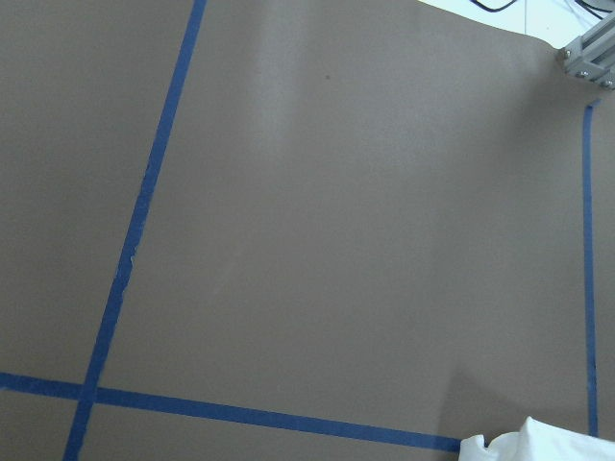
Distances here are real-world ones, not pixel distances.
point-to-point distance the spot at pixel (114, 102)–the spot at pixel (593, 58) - 0.447 metres
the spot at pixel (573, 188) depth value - 0.433 metres
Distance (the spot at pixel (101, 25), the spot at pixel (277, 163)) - 0.176 metres
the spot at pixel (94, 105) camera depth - 0.336 metres
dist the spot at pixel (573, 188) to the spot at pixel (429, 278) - 0.187 metres
